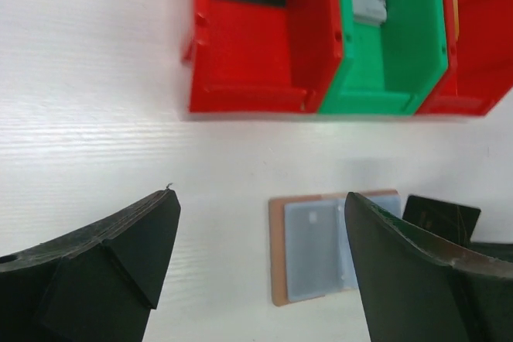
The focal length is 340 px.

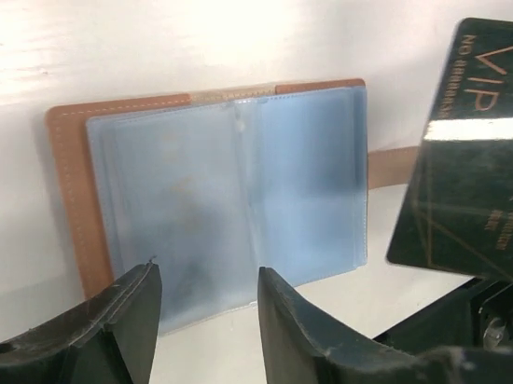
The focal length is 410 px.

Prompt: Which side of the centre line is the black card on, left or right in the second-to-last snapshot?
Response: Right

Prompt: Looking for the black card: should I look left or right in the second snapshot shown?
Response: Right

